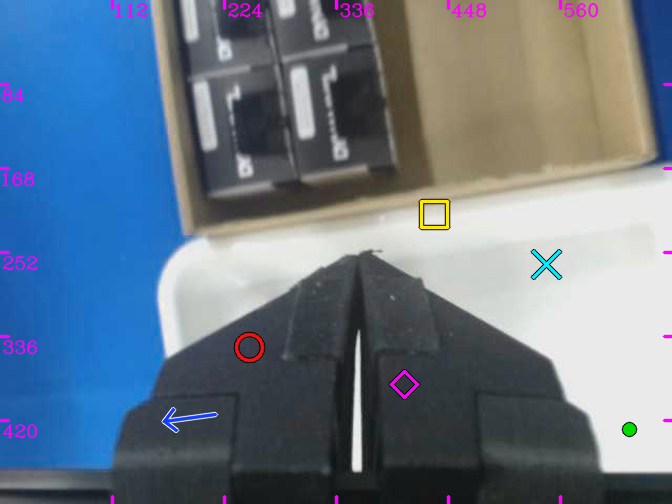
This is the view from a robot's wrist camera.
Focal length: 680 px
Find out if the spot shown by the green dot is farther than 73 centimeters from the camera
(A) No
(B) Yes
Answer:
(A) No
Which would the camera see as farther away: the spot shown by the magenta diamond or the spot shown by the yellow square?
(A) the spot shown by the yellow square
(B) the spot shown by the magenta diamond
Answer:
(A) the spot shown by the yellow square
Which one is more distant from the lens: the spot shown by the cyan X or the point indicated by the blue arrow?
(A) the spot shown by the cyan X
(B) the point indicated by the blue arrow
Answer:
(A) the spot shown by the cyan X
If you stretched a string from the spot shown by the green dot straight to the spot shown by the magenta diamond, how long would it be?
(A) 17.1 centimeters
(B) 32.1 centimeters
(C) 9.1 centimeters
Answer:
(B) 32.1 centimeters
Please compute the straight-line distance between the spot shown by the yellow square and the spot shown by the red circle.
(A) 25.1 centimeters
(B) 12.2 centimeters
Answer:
(A) 25.1 centimeters
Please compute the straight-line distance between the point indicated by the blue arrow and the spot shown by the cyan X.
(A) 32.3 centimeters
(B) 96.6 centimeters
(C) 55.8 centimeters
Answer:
(A) 32.3 centimeters
